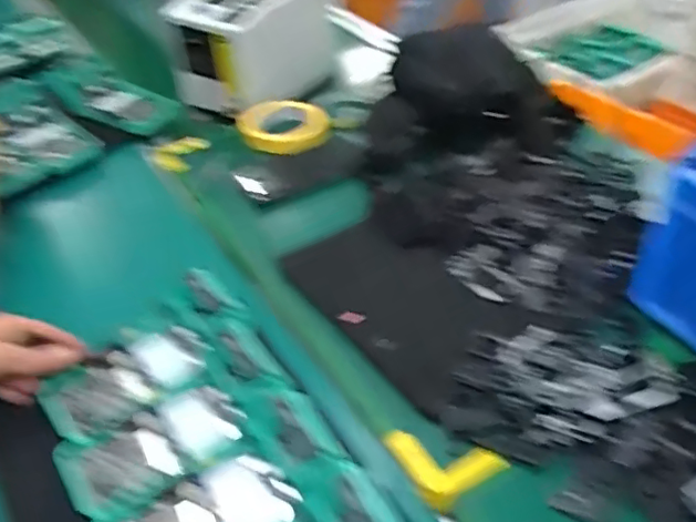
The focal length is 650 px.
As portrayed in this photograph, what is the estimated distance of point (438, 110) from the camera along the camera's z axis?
78.8cm

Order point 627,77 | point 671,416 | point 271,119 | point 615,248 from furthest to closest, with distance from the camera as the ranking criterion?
point 627,77, point 271,119, point 615,248, point 671,416

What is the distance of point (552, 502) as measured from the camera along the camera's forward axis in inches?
18.18

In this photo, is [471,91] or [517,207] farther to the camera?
[471,91]

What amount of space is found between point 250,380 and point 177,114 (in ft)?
1.895

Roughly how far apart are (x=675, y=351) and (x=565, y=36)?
1.850 m

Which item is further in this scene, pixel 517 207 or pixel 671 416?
pixel 517 207

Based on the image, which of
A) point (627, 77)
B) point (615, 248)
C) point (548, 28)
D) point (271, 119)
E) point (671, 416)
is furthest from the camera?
point (548, 28)

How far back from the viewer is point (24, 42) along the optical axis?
1.061m

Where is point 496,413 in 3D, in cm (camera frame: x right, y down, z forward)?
(12.0, 12.3, 51.1)

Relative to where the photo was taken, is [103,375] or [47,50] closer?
[103,375]

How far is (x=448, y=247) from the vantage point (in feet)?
2.168

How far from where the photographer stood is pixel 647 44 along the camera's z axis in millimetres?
2190

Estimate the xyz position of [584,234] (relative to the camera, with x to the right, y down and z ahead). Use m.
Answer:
(0.245, -0.027, 0.661)

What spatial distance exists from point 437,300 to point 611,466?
0.698ft

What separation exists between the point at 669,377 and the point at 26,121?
2.814 ft

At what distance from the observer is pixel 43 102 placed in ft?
2.995

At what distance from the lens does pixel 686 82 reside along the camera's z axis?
5.836 feet

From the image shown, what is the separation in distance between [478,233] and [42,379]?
0.429m

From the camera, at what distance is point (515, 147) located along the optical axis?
29.59 inches

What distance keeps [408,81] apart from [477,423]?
0.466m

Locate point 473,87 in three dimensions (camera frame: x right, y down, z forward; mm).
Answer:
(146, -201, 761)

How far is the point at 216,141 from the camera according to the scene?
89.3 cm
